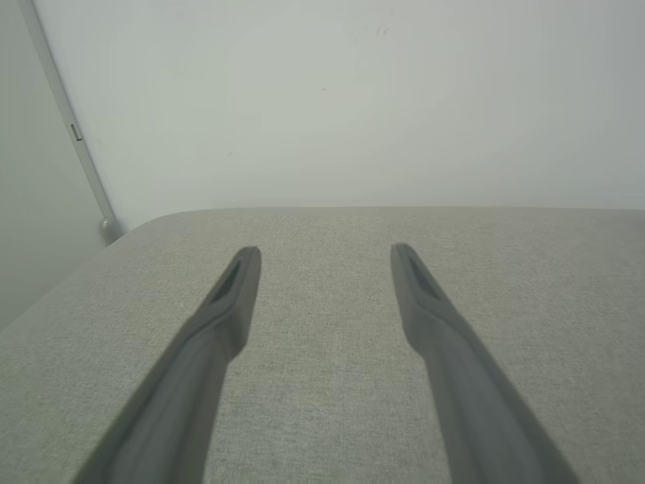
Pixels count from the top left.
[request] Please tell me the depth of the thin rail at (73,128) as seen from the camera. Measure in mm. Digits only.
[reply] 733
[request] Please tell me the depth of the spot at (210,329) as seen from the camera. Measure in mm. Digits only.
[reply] 80
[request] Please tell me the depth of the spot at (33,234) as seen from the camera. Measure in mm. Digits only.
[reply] 674
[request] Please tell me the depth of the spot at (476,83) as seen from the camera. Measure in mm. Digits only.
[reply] 559
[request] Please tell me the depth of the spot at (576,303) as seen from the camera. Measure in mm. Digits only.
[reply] 279
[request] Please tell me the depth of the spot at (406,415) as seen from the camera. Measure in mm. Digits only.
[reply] 216
